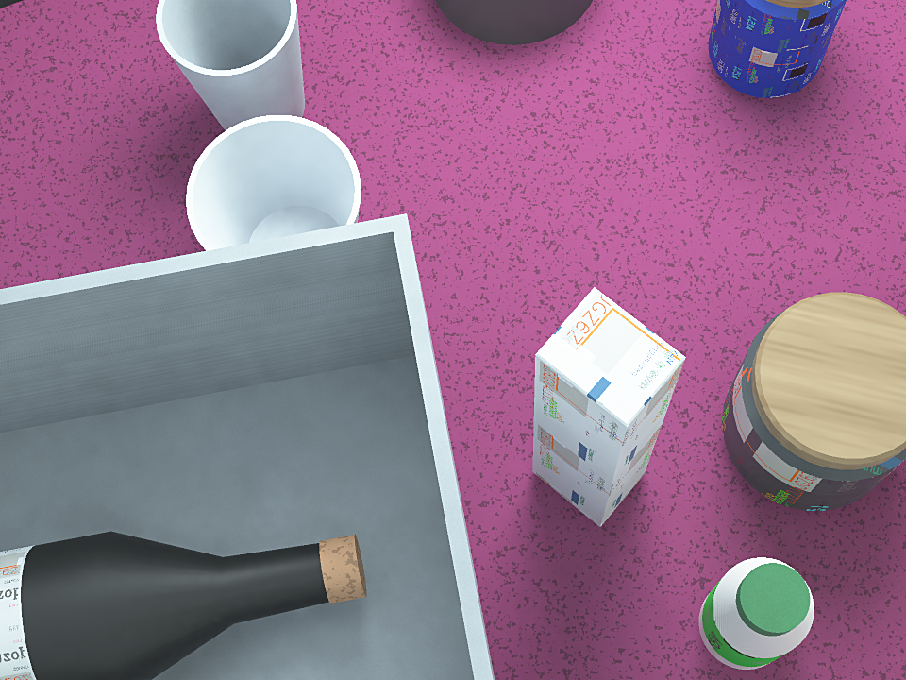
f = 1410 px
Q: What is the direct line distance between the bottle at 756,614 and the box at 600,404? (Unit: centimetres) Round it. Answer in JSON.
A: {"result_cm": 14}
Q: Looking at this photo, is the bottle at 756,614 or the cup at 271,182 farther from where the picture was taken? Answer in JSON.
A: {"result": "cup"}
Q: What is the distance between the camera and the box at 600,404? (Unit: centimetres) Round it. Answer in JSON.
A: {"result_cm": 53}
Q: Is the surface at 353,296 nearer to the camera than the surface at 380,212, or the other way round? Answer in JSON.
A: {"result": "surface at 353,296"}
